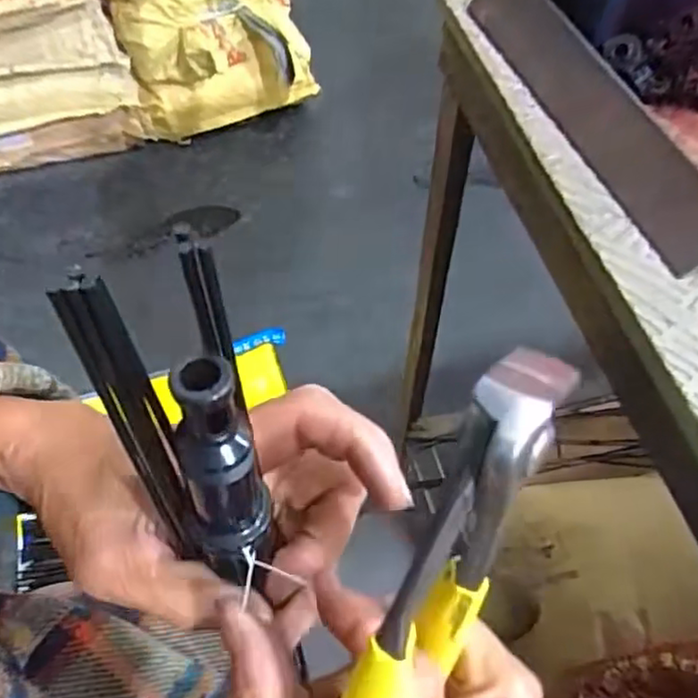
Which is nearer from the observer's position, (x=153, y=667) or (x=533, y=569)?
(x=153, y=667)

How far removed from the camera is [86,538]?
0.187 metres

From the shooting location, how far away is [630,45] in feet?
1.289

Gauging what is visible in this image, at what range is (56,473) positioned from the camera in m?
0.200

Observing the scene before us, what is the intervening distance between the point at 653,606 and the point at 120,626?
974mm

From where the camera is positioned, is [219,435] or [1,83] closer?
[219,435]

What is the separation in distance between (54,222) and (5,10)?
0.449 m

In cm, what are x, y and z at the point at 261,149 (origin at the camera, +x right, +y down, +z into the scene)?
(-22.8, -49.6, 168.9)

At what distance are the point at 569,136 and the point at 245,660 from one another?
1.099 ft

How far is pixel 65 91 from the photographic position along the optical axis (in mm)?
1482

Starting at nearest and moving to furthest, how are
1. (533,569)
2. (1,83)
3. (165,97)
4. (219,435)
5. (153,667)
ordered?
(219,435) < (153,667) < (533,569) < (1,83) < (165,97)

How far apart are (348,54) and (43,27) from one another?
33.27 inches

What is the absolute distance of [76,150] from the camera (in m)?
1.602

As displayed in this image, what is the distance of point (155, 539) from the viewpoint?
0.623 ft

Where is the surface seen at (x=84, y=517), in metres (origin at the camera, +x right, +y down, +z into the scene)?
(-0.081, 0.052, 0.189)

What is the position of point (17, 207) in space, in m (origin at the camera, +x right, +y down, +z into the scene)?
(-0.823, -0.343, 1.601)

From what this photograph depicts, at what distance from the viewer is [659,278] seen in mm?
330

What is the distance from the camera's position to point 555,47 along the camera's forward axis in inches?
15.61

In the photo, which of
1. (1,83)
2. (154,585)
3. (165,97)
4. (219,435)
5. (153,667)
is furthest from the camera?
(165,97)

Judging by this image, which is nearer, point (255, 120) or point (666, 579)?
point (666, 579)

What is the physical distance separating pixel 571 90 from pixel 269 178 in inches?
50.55

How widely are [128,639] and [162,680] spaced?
0.031 m

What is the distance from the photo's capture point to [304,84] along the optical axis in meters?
1.607
